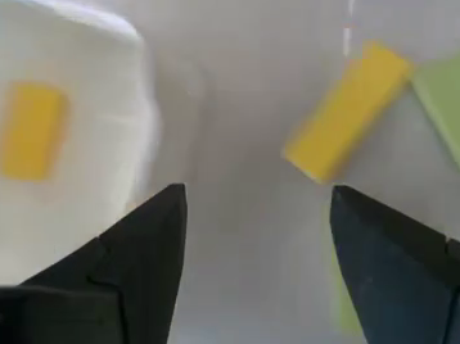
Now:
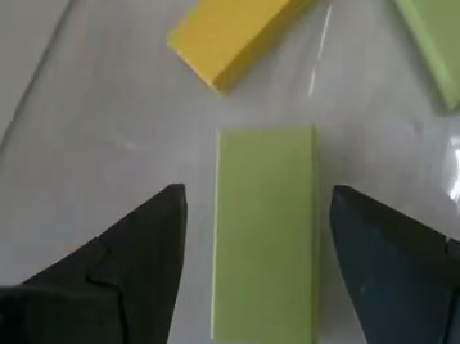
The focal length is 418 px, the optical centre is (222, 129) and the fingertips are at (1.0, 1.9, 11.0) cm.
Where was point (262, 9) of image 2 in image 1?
[346, 127]
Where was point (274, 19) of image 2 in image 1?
[355, 133]
